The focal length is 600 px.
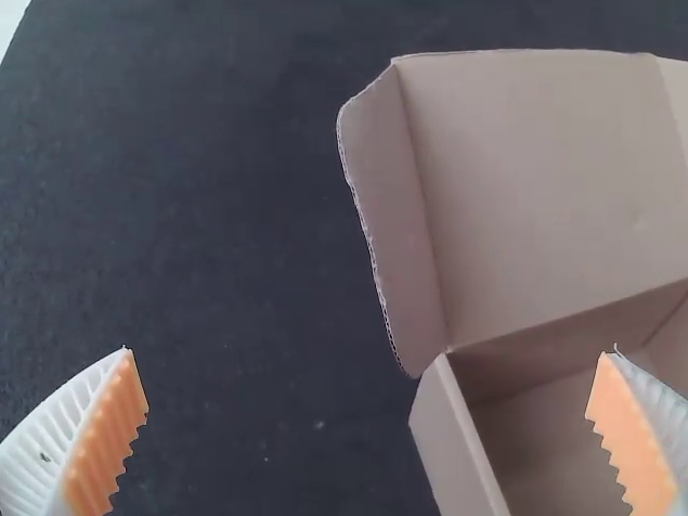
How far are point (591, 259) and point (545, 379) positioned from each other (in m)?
0.098

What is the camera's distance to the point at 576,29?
583 millimetres

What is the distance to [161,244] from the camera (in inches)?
15.17

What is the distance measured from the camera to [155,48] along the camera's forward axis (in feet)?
1.711

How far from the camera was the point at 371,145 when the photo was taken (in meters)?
0.186

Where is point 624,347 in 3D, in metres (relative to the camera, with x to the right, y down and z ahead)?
(0.174, 0.055, 0.334)

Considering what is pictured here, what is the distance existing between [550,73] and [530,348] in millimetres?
135

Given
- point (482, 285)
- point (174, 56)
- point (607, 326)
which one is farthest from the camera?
point (174, 56)

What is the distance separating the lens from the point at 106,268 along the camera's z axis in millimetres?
372

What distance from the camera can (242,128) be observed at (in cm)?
45.4

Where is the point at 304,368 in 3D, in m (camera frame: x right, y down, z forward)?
(-0.023, 0.063, 0.339)

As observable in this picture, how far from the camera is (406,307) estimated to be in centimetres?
18.8

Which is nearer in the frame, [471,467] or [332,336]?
[471,467]

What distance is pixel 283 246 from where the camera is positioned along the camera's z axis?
15.29 inches

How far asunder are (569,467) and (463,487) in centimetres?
10.2

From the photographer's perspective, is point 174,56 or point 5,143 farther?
point 174,56

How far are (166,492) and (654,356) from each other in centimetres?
31.1

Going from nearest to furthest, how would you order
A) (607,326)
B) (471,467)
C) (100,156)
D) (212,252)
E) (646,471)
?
(646,471) → (471,467) → (607,326) → (212,252) → (100,156)

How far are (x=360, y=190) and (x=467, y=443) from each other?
11.7cm

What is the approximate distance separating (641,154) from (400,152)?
0.144m

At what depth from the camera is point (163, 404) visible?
32.0cm

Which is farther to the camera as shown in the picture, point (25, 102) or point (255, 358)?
point (25, 102)

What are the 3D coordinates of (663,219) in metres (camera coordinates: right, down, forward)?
(0.167, -0.021, 0.274)
